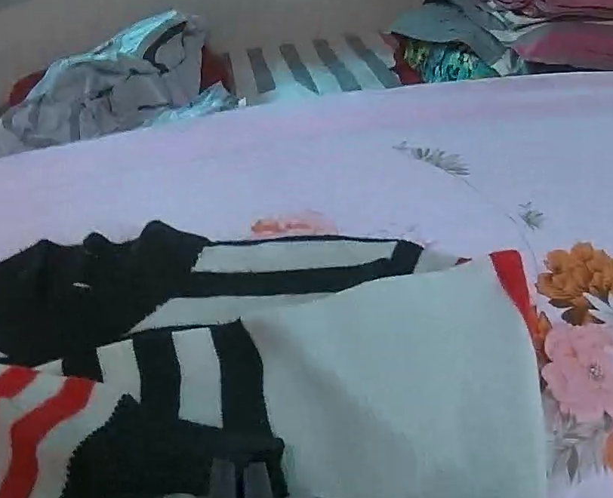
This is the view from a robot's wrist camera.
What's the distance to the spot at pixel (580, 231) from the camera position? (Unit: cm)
approx. 32.1 cm
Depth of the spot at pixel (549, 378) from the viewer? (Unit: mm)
approx. 234 mm
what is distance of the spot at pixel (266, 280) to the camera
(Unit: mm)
approx. 306 mm
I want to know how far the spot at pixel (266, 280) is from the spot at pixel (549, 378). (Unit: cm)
approx. 15.7 cm
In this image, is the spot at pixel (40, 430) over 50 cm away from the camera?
no
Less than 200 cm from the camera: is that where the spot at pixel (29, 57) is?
yes
